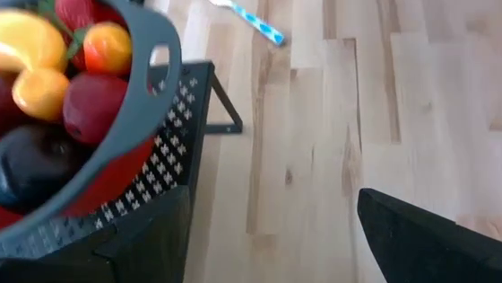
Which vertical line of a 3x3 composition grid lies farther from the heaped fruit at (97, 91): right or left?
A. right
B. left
A. right
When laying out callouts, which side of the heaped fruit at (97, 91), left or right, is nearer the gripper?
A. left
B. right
B. right
